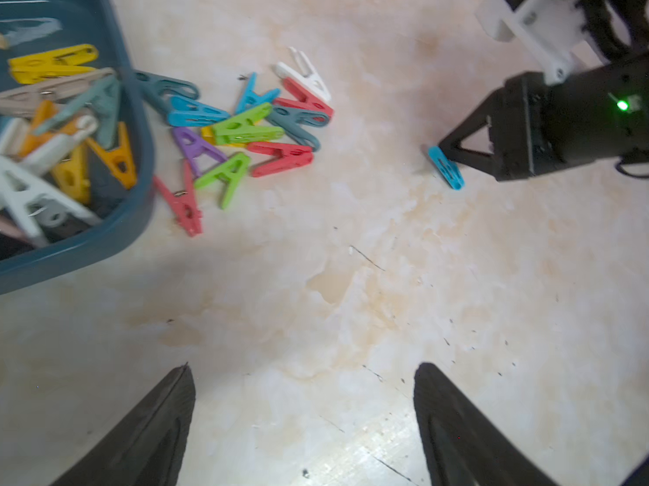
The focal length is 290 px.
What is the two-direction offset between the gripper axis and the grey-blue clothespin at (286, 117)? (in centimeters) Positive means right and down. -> [-1.0, -4.8]
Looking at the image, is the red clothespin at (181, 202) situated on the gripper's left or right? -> left
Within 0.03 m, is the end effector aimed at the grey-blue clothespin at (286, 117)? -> No.
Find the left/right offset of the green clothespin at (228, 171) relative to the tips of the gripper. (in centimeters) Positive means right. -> -5.5
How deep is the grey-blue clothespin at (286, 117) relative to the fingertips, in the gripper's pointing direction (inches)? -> 8.1
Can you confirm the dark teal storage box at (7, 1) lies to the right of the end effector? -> No.
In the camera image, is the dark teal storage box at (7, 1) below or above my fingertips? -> Above.
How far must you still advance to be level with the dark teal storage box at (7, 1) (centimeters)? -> 22.1
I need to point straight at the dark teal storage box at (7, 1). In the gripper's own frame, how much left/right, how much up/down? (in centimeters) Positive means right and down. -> [-23.3, -12.9]
